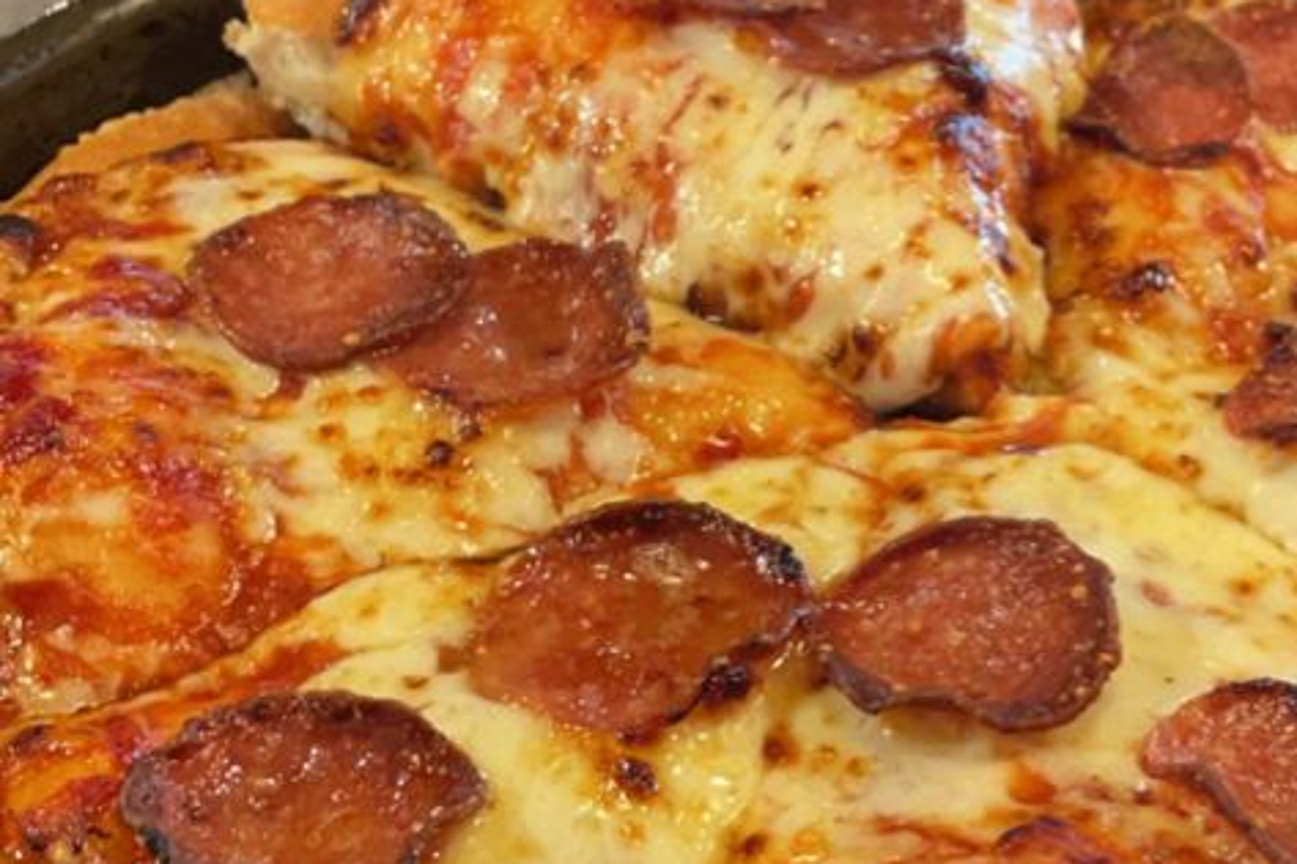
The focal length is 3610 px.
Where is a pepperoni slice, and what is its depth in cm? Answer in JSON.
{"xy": [300, 824], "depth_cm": 44.0}
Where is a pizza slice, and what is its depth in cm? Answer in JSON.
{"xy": [728, 72], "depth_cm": 54.4}
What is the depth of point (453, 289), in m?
0.517
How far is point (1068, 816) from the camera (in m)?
0.447
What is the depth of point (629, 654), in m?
0.461
